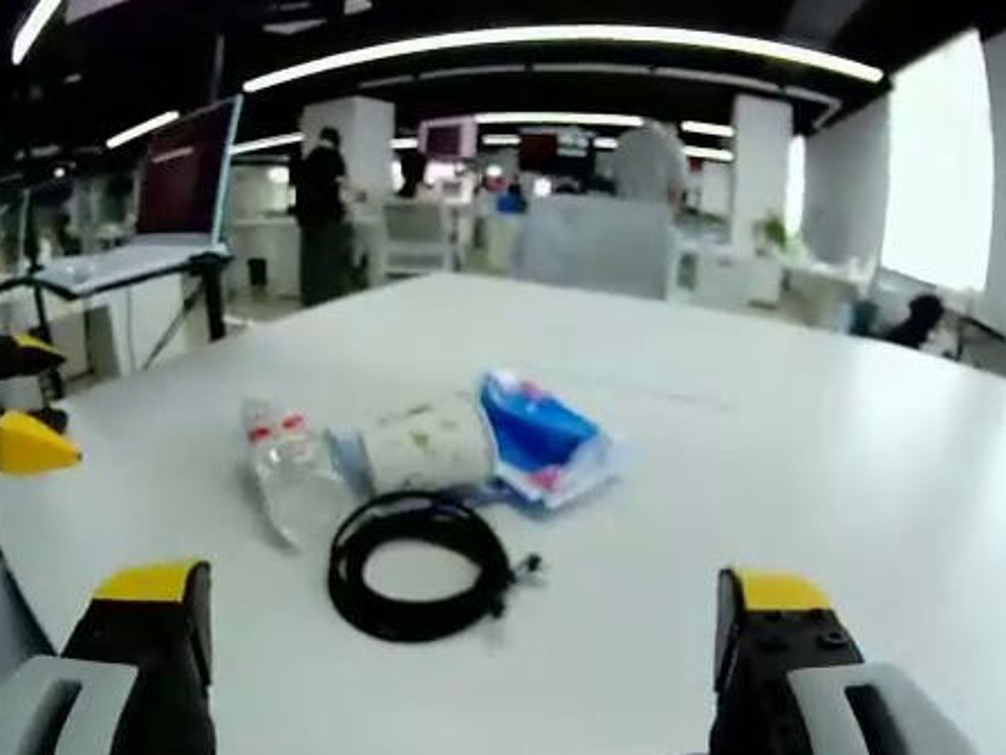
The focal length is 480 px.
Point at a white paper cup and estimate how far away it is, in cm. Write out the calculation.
Location: (438, 444)
Endpoints: (368, 465), (492, 434)
Size in the image = √((492 − 368)² + (465 − 434)²) = 128 px
Actual size ≈ 8.4 cm
Distance from the camera = focal length × actual size / size in the image = 480 × 8.4 / 128 = 31.5 cm
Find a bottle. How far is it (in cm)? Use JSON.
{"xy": [308, 498], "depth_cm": 29.4}
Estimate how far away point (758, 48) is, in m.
2.67
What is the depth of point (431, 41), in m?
3.63
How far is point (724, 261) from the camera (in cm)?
266.5
